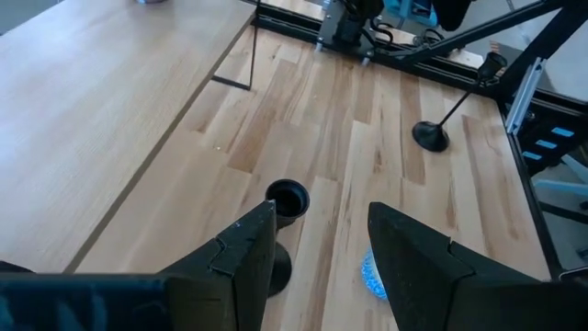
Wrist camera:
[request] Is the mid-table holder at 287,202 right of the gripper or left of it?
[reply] Left.
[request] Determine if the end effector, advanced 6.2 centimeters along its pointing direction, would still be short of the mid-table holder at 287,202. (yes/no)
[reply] Yes.
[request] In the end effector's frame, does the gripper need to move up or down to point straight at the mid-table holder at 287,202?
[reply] Down.
